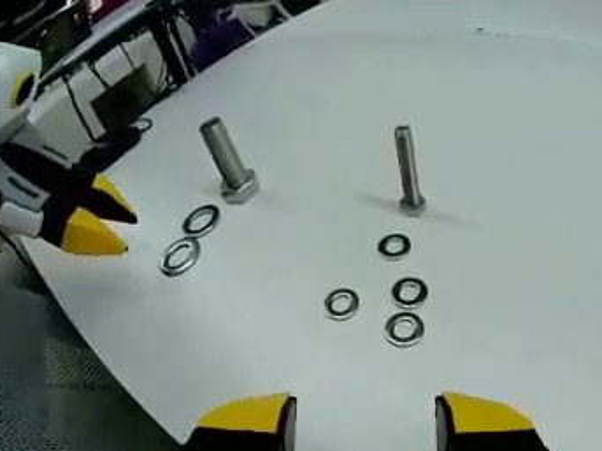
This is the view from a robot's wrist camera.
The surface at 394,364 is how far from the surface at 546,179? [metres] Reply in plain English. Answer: Around 0.166 metres, point to point.
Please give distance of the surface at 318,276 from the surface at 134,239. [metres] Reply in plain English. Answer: It's about 0.193 metres.
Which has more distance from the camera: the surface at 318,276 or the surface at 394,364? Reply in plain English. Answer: That would be the surface at 318,276.
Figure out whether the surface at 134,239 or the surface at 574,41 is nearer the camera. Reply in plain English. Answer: The surface at 134,239 is closer to the camera.
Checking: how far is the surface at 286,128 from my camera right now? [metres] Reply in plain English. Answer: Roughly 0.369 metres from the viewpoint.
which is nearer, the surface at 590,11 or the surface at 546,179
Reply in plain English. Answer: Pretty sure it's the surface at 546,179.
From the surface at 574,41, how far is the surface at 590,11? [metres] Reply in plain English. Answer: Around 0.259 metres, point to point.
